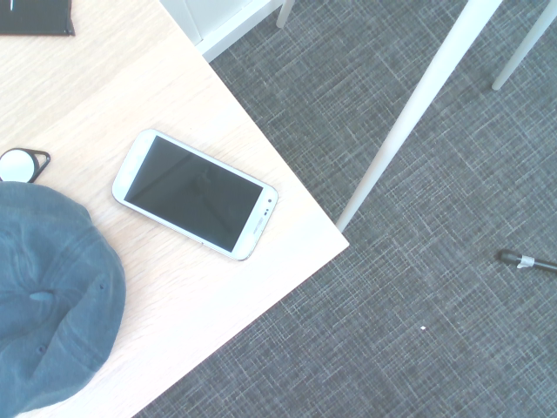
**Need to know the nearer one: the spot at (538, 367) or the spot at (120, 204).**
spot at (120, 204)

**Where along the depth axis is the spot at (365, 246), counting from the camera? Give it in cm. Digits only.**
121.1

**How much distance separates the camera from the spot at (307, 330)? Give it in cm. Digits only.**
119.9

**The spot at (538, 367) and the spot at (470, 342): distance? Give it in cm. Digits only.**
16.0

